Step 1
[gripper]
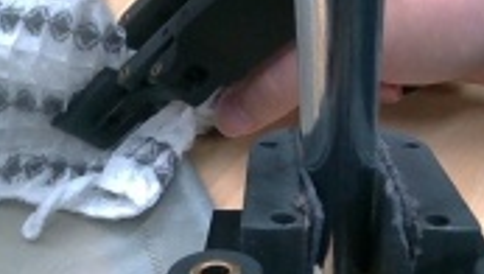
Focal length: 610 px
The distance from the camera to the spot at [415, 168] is 9.1 cm.
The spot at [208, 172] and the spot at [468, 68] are 10.9 cm apart.
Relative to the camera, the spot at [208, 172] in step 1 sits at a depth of 25.0 cm.
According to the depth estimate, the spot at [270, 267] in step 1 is 7.8 cm from the camera.
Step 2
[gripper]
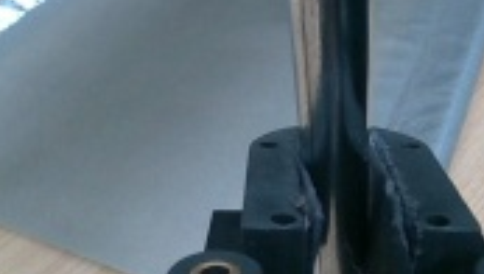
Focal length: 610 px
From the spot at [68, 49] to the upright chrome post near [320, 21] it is 27.6 cm.
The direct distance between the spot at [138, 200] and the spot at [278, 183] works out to 16.3 cm.
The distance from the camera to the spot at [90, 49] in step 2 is 32.8 cm.
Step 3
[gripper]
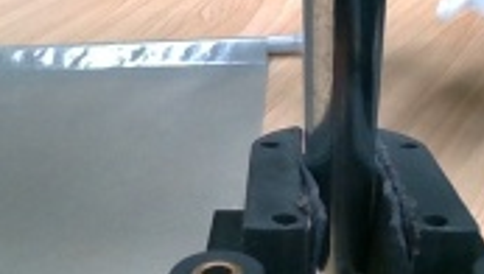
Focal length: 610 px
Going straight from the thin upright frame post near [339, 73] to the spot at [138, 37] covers 33.6 cm.
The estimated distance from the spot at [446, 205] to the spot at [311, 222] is 1.9 cm.
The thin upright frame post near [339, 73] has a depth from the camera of 8.3 cm.
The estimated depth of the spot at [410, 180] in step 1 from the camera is 8.8 cm.
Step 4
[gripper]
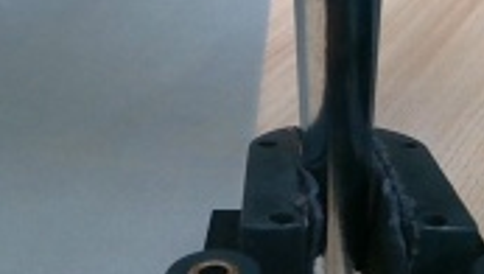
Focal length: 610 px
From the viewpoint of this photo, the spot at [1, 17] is 31.1 cm away.
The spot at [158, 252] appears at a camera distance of 19.4 cm.
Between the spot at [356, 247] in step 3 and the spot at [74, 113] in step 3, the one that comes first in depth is the spot at [356, 247] in step 3.
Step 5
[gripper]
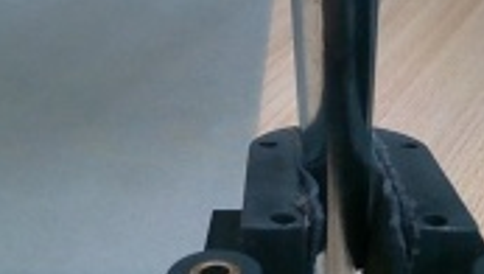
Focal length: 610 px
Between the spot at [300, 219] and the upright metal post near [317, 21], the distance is 2.6 cm.
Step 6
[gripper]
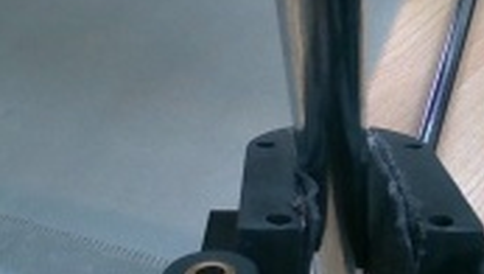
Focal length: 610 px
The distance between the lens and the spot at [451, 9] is 27.0 cm.
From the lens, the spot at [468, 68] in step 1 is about 21.4 cm away.
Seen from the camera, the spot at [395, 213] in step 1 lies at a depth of 8.3 cm.
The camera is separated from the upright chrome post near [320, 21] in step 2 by 7.6 cm.
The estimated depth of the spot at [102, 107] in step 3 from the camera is 34.1 cm.
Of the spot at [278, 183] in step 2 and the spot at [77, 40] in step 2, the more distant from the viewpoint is the spot at [77, 40] in step 2.
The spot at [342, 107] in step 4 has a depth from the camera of 8.1 cm.
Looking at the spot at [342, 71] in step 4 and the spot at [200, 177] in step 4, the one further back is the spot at [200, 177] in step 4.
